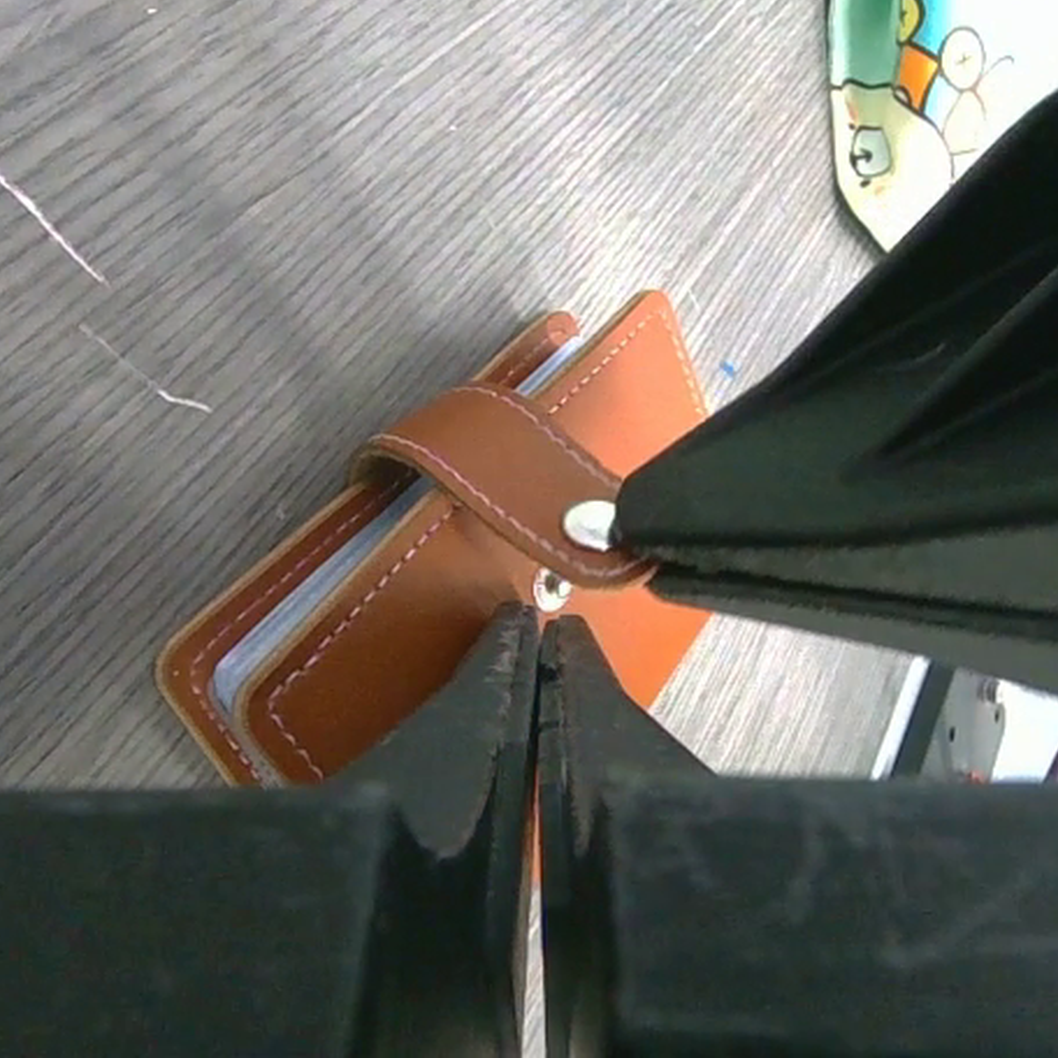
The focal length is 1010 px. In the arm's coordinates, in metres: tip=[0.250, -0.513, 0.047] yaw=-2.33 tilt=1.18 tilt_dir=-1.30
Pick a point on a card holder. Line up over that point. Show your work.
Card holder: at (325, 646)
Where the gripper would land: (398, 619)
Error right in the picture ≈ -0.034 m
Error up in the picture ≈ -0.001 m
Picture right, in the arm's axes = (cos(yaw), sin(yaw)) = (cos(-2.33), sin(-2.33)) = (-0.688, -0.725)
Picture up, in the arm's axes = (-sin(yaw), cos(yaw)) = (0.725, -0.688)
Move = error right × picture right + error up × picture up = -0.034 × (-0.688, -0.725) + (-0.001) × (0.725, -0.688) = (0.023, 0.025) m
New position = tip + move = (0.250, -0.513) + (0.023, 0.025) = (0.273, -0.488) m
Distance to move = √(0.023² + 0.025²) = 0.034 m
Already lined up (within 0.02 m)? 0.034 ≥ 0.02, so no
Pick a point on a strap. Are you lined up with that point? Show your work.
Strap: at (483, 441)
Where the gripper would land: (398, 619)
Error right in the picture ≈ -0.009 m, ignoring height (the point only appears right of the landing spot because of the viewpoint)
Error up in the picture ≈ 0.027 m
Picture right, in the arm's axes = (cos(yaw), sin(yaw)) = (cos(-2.33), sin(-2.33)) = (-0.688, -0.725)
Picture up, in the arm's axes = (-sin(yaw), cos(yaw)) = (0.725, -0.688)
Move = error right × picture right + error up × picture up = -0.009 × (-0.688, -0.725) + 0.027 × (0.725, -0.688) = (0.026, -0.012) m
New position = tip + move = (0.250, -0.513) + (0.026, -0.012) = (0.276, -0.525) m
Distance to move = √(0.026² + (-0.012)²) = 0.029 m
Lined up (within 0.02 m)? 0.029 ≥ 0.02, so no
